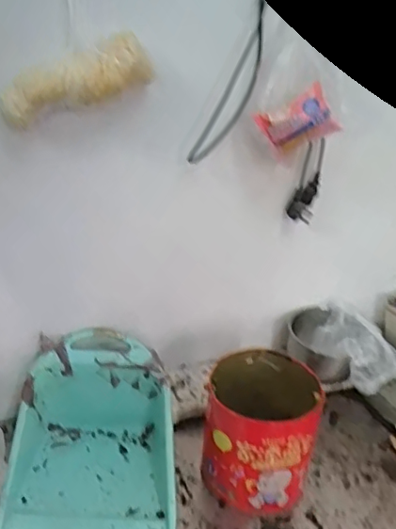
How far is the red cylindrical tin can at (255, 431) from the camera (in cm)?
82.0
